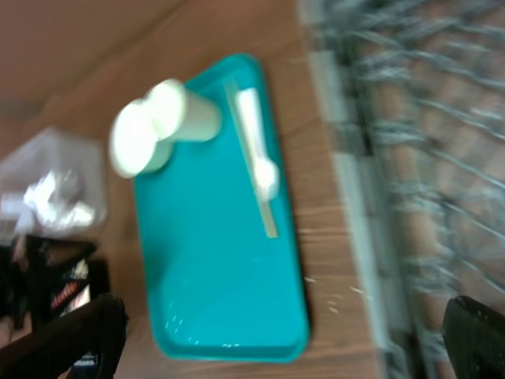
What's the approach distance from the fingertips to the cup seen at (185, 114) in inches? About 14.1 inches.
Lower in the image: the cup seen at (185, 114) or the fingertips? The fingertips.
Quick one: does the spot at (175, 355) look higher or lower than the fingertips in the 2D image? Lower.
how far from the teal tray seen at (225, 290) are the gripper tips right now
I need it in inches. About 16.4 inches.
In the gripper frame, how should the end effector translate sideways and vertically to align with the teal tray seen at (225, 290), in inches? 3.4 inches to the left / 10.4 inches down.
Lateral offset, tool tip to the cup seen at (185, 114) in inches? 5.0 inches to the left.
